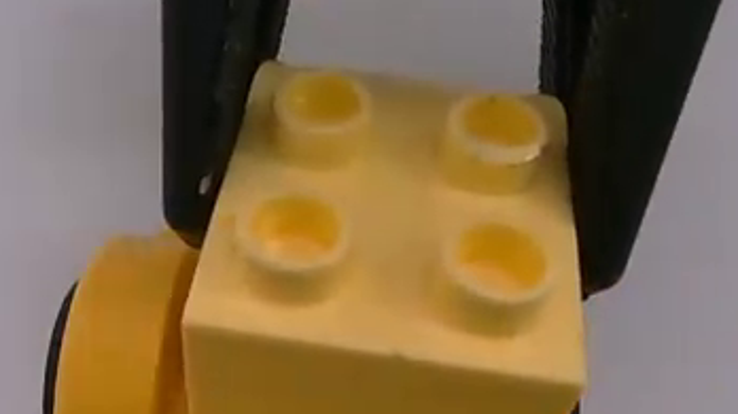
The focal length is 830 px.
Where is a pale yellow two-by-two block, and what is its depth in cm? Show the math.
Location: (389, 202)
Opposite edges: (202, 251), (580, 300)
Apparent size = sqrt((580 - 202)^2 + (300 - 251)^2) = 381 px
Physical size ≈ 3.2 cm
Depth = focal length * physical size / apparent size = 830 * 3.2 / 381 = 7.0 cm
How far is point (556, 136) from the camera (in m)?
0.081
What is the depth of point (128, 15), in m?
0.184
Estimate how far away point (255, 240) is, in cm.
6.9
